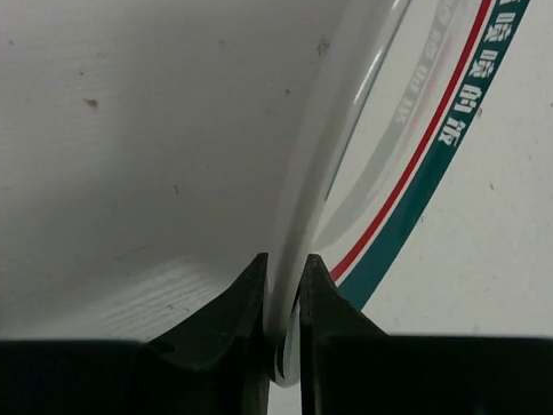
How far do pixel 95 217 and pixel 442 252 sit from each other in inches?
7.17

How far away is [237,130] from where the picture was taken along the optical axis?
0.598ft

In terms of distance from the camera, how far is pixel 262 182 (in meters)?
0.19

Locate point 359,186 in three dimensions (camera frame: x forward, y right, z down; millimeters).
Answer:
(204, 38, -9)

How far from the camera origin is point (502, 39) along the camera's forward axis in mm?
198

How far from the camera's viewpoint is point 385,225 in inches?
8.53

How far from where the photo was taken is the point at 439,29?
202mm

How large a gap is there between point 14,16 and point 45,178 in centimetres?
5.1

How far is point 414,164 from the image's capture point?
21.7cm

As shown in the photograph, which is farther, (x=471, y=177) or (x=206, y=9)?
(x=471, y=177)

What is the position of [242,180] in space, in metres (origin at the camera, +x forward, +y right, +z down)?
(0.187, -0.014, -0.011)

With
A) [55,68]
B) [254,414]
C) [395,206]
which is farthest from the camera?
[395,206]

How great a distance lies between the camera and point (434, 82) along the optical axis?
8.24 inches

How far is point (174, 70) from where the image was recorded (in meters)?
0.17

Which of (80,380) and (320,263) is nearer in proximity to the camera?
(80,380)

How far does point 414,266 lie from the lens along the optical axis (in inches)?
9.49

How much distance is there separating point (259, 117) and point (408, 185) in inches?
3.28

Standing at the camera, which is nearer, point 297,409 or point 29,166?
point 29,166

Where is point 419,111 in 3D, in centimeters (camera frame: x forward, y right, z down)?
(21.0, 6.9, -4.6)

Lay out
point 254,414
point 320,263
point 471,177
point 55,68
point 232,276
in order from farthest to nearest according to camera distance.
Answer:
point 471,177 > point 232,276 > point 55,68 > point 320,263 > point 254,414

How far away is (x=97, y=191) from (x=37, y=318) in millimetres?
50

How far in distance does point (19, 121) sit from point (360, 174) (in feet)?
0.44

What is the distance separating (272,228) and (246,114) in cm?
5.0
